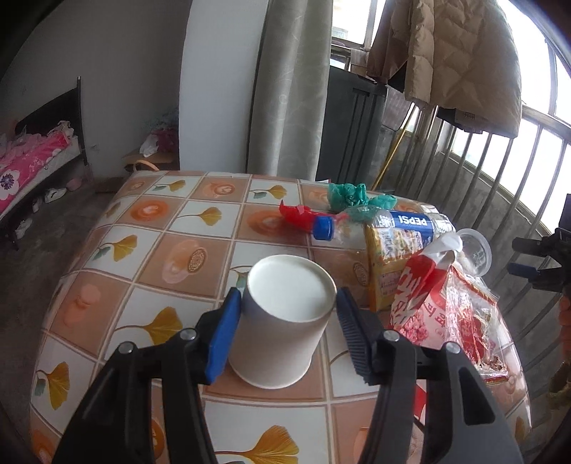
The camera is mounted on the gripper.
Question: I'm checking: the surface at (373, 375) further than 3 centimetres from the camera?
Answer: yes

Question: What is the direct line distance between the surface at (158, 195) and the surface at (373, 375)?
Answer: 40.7 centimetres

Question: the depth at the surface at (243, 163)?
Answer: It's 80.2 centimetres away.

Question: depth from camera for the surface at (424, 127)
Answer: That's 120.0 centimetres.

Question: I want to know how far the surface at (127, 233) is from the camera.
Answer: 25.2 centimetres from the camera.

